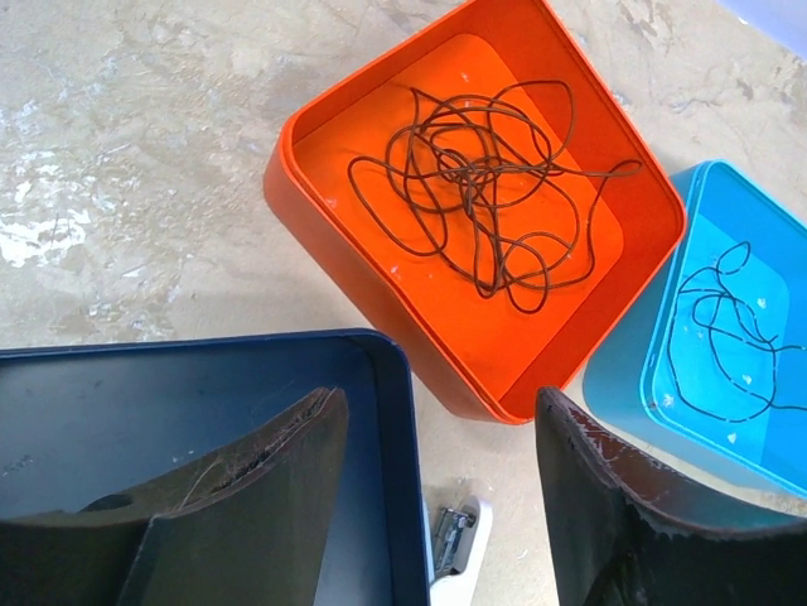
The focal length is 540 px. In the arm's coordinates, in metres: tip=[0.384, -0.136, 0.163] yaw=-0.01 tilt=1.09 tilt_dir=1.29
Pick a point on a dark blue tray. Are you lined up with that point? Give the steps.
Dark blue tray: at (177, 404)
Spot straight below the gripper: (319, 405)
Offset right in the image ≈ -0.065 m
Offset up in the image ≈ 0.000 m
Image right, in the arm's axes = (cos(yaw), sin(yaw)) = (cos(-0.01), sin(-0.01)) = (1.000, -0.010)
Image up, in the arm's axes = (-sin(yaw), cos(yaw)) = (0.010, 1.000)
Move = offset right × image right + offset up × image up = -0.065 × (1.000, -0.010) + 0.000 × (0.010, 1.000) = (-0.065, 0.001) m
Target = tip + move = (0.384, -0.136) + (-0.065, 0.001) = (0.319, -0.135) m
Length of the move = √((-0.065)² + 0.001²) = 0.065 m
Lined up (within 0.02 m)? 0.065 ≥ 0.02, so no
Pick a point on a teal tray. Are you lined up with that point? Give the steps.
Teal tray: at (686, 187)
Spot straight below the gripper: (319, 405)
Offset right in the image ≈ 0.221 m
Offset up in the image ≈ 0.142 m
Image right, in the arm's axes = (cos(yaw), sin(yaw)) = (cos(-0.01), sin(-0.01)) = (1.000, -0.010)
Image up, in the arm's axes = (-sin(yaw), cos(yaw)) = (0.010, 1.000)
Move = offset right × image right + offset up × image up = 0.221 × (1.000, -0.010) + 0.142 × (0.010, 1.000) = (0.222, 0.140) m
Target = tip + move = (0.384, -0.136) + (0.222, 0.140) = (0.606, 0.004) m
Length of the move = √(0.222² + 0.140²) = 0.262 m
Lined up (within 0.02 m)? 0.262 ≥ 0.02, so no
